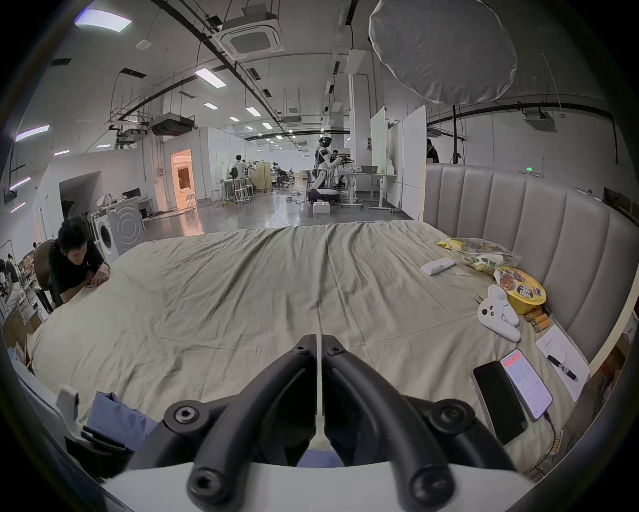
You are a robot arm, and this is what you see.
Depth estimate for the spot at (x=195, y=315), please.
37.7 centimeters.

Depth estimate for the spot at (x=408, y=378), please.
24.1 centimeters.

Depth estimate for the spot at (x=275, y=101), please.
561.6 centimeters.

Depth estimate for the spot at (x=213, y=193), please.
585.1 centimeters.

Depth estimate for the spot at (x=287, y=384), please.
6.4 centimeters.

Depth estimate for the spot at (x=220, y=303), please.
42.6 centimeters.

